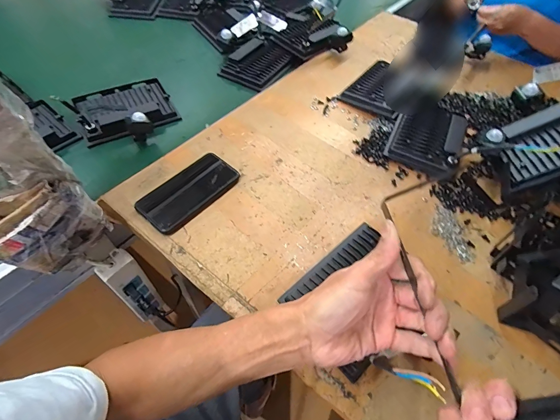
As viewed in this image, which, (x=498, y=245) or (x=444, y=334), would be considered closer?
(x=444, y=334)

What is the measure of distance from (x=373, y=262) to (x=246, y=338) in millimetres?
134

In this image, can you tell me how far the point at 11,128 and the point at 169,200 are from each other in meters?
0.211

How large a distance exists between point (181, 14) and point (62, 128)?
1.686ft

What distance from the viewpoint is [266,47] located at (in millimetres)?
801

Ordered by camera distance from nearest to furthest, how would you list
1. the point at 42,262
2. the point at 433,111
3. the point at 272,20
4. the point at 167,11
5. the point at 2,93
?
the point at 2,93 < the point at 42,262 < the point at 433,111 < the point at 272,20 < the point at 167,11

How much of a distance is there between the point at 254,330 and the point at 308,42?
69.2cm

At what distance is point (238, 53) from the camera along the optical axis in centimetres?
75.9

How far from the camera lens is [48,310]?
0.819 meters

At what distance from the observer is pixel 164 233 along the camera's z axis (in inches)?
17.88

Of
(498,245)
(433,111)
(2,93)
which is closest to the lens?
(2,93)

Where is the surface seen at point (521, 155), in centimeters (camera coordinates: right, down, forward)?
(41.8, -9.5, 54.3)

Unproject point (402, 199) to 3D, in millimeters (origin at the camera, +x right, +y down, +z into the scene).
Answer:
(202, -17, 517)

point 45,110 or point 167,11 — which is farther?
point 167,11

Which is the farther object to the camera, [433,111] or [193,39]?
[193,39]

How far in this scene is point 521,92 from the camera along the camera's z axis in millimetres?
563

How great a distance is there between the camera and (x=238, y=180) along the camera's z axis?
52.7cm

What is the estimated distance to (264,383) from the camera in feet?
2.972

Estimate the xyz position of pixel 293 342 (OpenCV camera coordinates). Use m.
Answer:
(0.012, 0.114, 0.269)

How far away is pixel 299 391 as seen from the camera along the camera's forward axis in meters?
1.032

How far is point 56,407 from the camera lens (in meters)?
0.245

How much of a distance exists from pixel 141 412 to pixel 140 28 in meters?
1.007

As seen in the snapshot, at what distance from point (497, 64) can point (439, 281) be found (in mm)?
681
